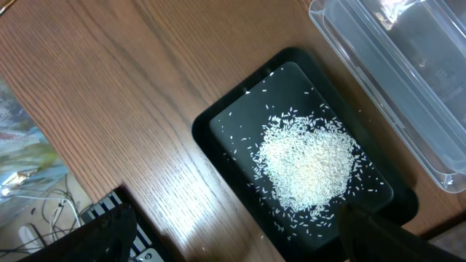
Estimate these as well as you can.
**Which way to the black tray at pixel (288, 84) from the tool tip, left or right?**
Right.

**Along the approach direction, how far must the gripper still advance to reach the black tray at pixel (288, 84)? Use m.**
0.267 metres.

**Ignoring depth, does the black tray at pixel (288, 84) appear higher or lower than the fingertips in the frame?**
Higher.

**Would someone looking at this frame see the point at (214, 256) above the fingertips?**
No.

